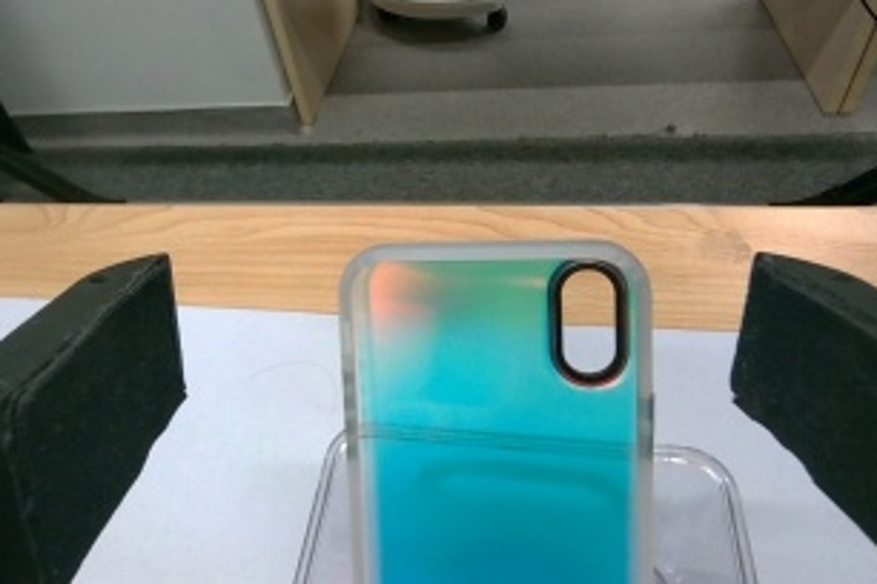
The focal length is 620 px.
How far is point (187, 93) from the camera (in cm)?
150.6
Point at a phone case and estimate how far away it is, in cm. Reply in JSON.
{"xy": [502, 448], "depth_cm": 15.4}
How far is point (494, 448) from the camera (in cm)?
15.4
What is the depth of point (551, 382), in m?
0.151
